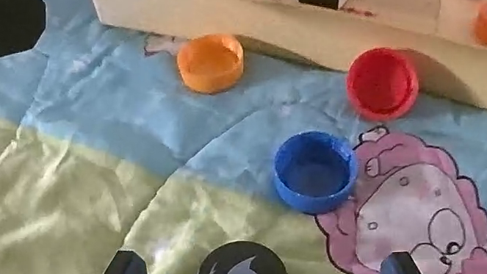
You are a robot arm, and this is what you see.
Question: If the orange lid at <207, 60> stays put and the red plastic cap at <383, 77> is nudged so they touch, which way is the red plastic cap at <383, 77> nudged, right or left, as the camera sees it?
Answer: Left.

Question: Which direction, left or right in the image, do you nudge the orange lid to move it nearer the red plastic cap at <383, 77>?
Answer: Right.

